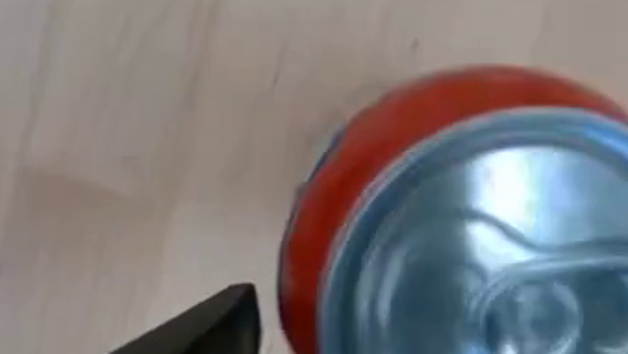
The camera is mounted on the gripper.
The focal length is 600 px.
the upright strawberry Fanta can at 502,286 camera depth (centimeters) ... 7.3
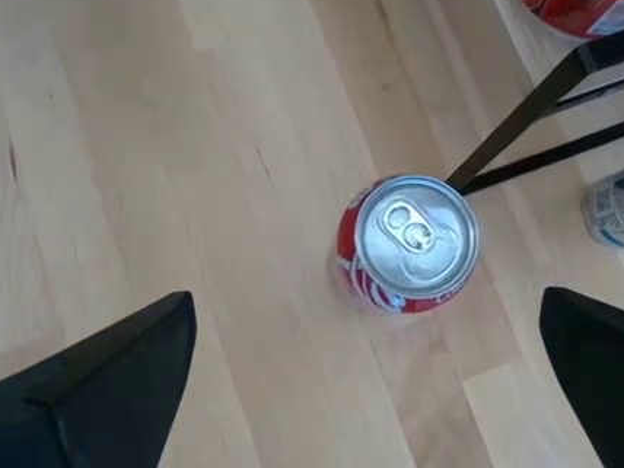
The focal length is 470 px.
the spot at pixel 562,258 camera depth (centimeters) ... 33.0
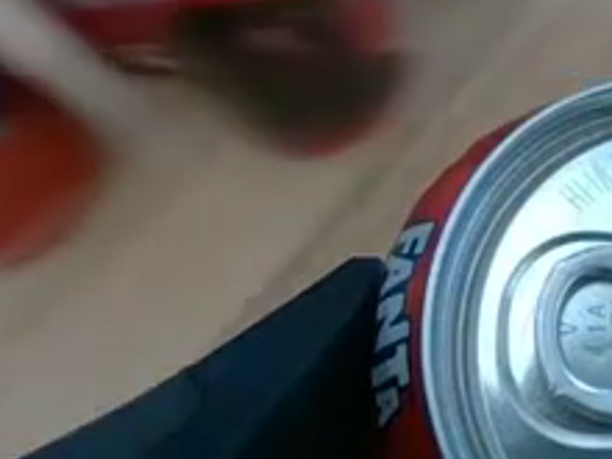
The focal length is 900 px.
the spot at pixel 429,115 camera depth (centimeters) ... 46.2
